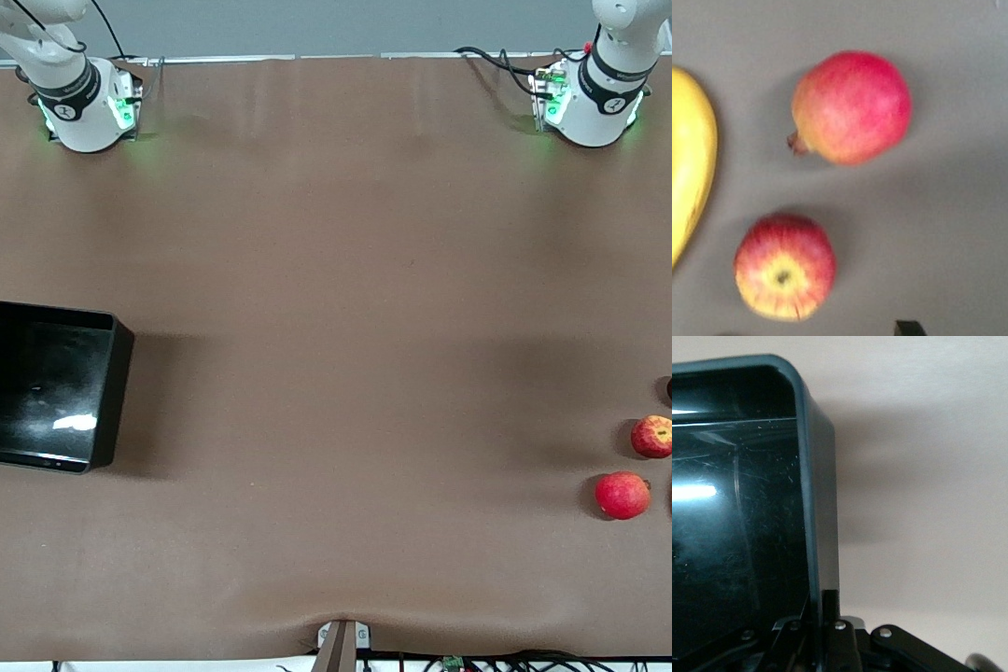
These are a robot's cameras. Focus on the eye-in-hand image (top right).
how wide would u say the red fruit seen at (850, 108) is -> Close to 78mm.
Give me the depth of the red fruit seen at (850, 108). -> Close to 304mm.
